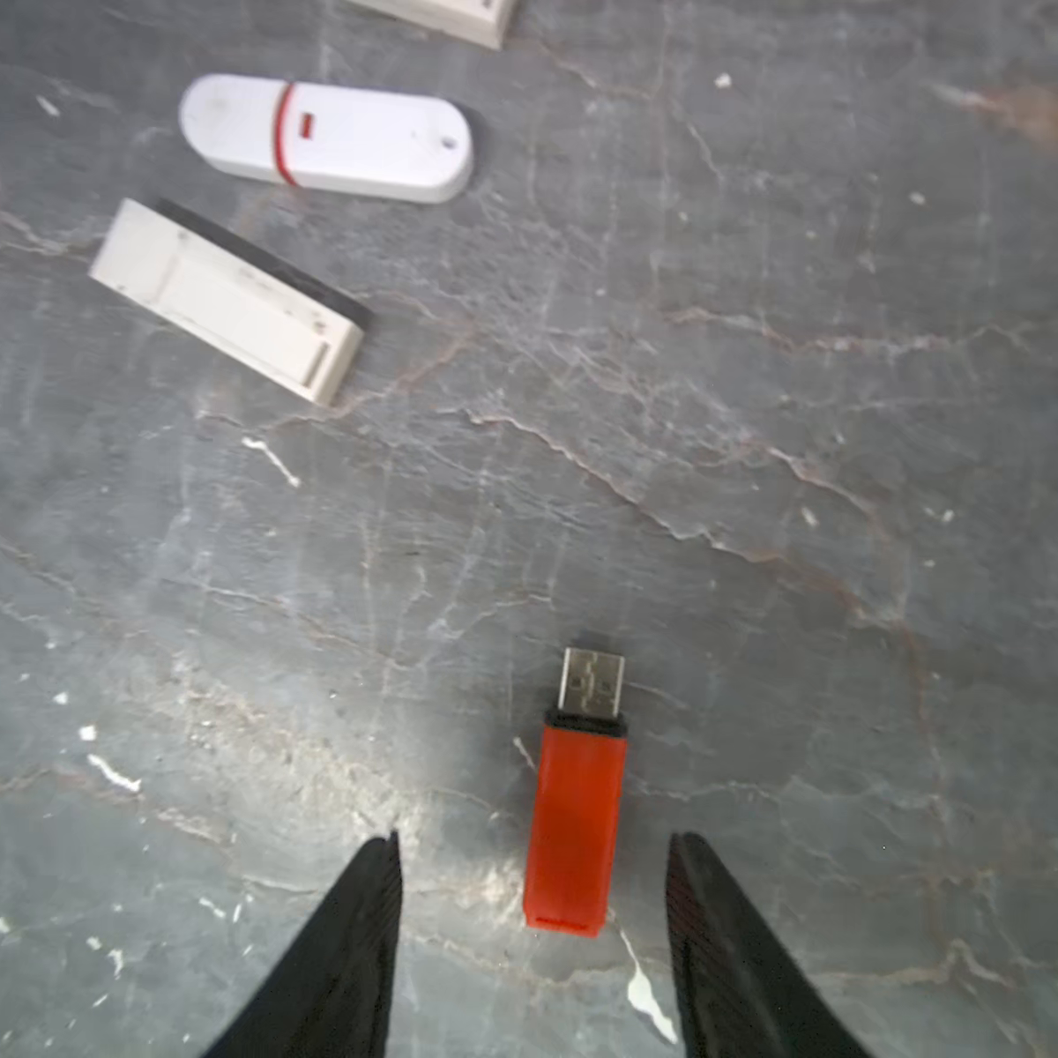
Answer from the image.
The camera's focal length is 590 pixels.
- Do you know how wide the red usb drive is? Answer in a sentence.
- The width across the red usb drive works out to 1.7 cm.
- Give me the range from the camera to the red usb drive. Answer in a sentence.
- From the lens, the red usb drive is about 11.9 cm away.
